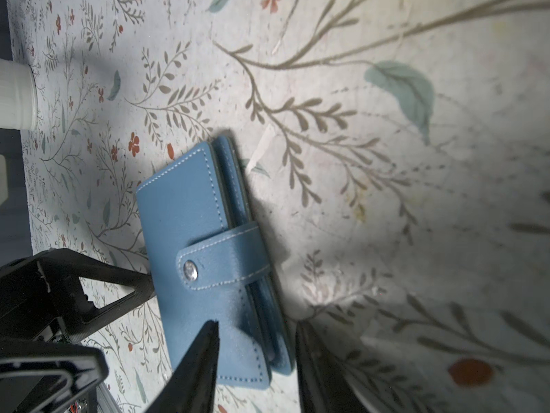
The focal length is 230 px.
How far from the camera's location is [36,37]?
0.275 metres

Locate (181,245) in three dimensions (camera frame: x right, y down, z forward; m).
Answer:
(-0.047, 0.018, 0.113)

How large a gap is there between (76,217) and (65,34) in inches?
7.15

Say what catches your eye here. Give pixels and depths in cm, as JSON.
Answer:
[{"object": "strap", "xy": [224, 257], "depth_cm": 9.5}]

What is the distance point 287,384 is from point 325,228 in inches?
2.80

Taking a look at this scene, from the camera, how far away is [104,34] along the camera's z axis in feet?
0.556

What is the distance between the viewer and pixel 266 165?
0.100m

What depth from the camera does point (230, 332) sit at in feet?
0.327

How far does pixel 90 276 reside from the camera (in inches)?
5.73

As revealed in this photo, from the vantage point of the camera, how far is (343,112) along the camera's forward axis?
0.080 m

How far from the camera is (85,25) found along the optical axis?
0.188 meters

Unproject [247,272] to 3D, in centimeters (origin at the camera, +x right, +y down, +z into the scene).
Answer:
(-1.1, 2.4, 9.2)

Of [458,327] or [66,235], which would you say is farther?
[66,235]

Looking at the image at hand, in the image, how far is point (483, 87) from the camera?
0.061 m

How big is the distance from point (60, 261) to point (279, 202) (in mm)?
152

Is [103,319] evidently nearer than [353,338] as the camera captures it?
No

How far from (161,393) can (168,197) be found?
7.9 cm

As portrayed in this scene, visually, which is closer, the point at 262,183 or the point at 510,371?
the point at 510,371
